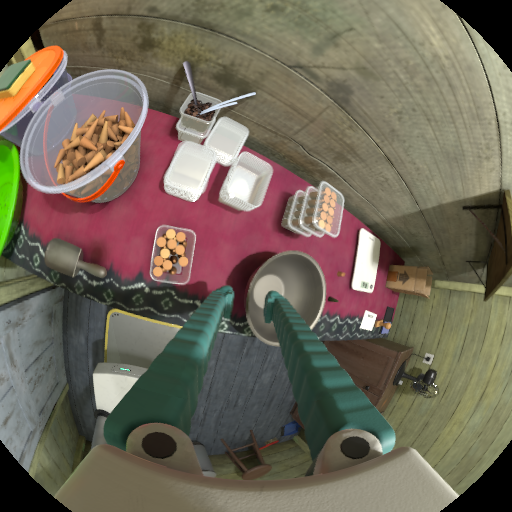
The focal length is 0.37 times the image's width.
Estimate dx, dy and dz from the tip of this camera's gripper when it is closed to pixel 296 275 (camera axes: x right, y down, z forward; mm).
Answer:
(109, -29, 157)

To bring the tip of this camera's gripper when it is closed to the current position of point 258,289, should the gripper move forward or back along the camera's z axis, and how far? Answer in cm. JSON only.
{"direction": "forward", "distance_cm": 14.4}

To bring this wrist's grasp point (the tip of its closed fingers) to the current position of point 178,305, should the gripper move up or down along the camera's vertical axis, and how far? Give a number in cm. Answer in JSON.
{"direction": "down", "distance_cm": 2.6}

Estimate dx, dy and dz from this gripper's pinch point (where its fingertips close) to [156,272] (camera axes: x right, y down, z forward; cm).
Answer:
(-16.5, -4.6, 1.1)

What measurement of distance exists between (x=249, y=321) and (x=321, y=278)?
0.620 feet

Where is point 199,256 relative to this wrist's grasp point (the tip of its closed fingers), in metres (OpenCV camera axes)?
(-0.104, -0.075, 0.084)

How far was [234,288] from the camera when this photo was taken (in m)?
0.413

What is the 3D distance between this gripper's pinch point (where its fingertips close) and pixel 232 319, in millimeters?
144

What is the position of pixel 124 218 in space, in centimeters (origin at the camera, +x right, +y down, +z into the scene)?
(-25.7, -7.3, 30.5)

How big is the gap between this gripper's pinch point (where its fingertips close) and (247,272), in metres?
0.138

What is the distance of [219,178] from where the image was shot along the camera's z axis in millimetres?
388

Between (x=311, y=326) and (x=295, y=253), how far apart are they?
0.574ft

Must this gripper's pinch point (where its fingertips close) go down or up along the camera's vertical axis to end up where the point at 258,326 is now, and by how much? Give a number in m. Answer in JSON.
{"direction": "down", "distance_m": 0.077}

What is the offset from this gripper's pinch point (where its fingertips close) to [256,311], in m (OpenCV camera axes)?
(0.013, 0.052, 0.130)

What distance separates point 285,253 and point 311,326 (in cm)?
18.4

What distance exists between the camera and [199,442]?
3.437ft

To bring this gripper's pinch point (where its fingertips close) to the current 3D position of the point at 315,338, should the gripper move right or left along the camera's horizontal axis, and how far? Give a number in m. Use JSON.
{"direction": "right", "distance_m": 0.057}

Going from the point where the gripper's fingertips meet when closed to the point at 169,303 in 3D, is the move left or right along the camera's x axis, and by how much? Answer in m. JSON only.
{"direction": "left", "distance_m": 0.165}

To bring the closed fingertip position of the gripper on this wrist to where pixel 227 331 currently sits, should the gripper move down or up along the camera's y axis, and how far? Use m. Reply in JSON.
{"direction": "down", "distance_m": 0.097}

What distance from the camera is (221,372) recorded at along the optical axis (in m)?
1.189
